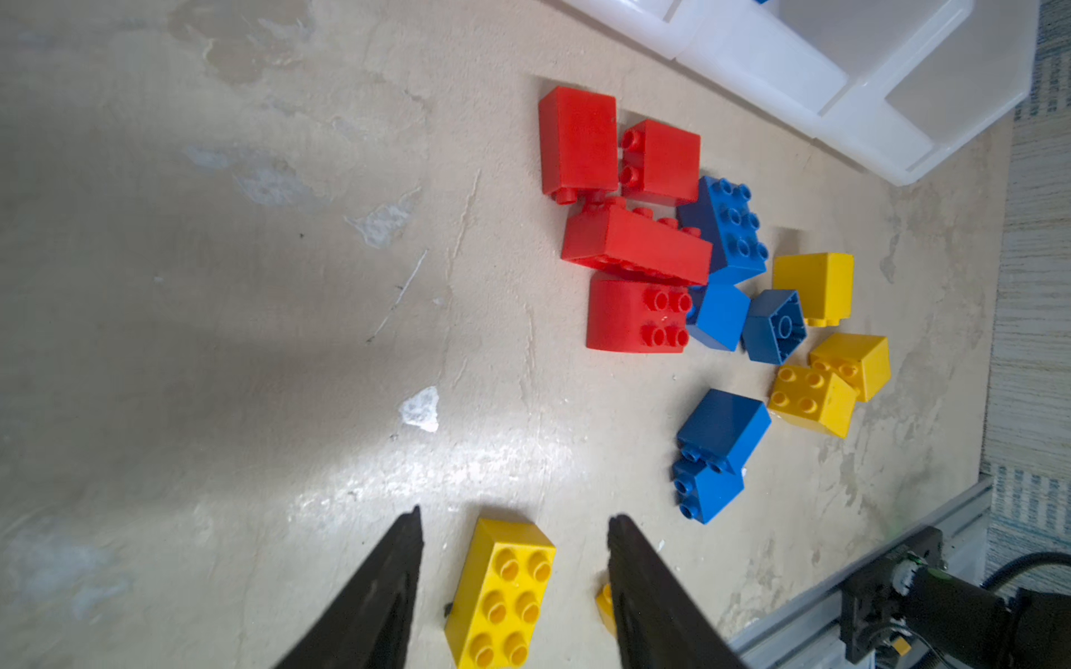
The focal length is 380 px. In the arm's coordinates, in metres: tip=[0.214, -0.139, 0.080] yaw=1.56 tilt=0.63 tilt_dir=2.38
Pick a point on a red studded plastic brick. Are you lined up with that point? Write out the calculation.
Red studded plastic brick: pixel (637, 312)
Spot straight below the gripper: (438, 450)
Gap right in the image ≈ 0.090 m
Gap up in the image ≈ 0.055 m
Image right, in the arm's axes = (cos(yaw), sin(yaw)) = (cos(1.56), sin(1.56)) = (0.011, 1.000)
Image up, in the arm's axes = (-sin(yaw), cos(yaw)) = (-1.000, 0.011)
Move = gap right × image right + gap up × image up = 0.090 × (0.011, 1.000) + 0.055 × (-1.000, 0.011) = (-0.054, 0.091) m
New position = tip + move = (0.214, -0.139) + (-0.054, 0.091) = (0.160, -0.048) m
Distance to move = √((-0.054)² + 0.091²) = 0.106 m
Lined up (within 0.02 m)? 0.106 ≥ 0.02, so no
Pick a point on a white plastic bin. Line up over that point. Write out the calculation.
White plastic bin: pixel (890, 77)
Spot straight below the gripper: (438, 450)
Gap right in the image ≈ 0.222 m
Gap up in the image ≈ 0.169 m
Image right, in the arm's axes = (cos(yaw), sin(yaw)) = (cos(1.56), sin(1.56)) = (0.011, 1.000)
Image up, in the arm's axes = (-sin(yaw), cos(yaw)) = (-1.000, 0.011)
Move = gap right × image right + gap up × image up = 0.222 × (0.011, 1.000) + 0.169 × (-1.000, 0.011) = (-0.167, 0.224) m
New position = tip + move = (0.214, -0.139) + (-0.167, 0.224) = (0.047, 0.085) m
Distance to move = √((-0.167)² + 0.224²) = 0.279 m
Lined up before moving (within 0.02 m)? 0.279 ≥ 0.02, so no
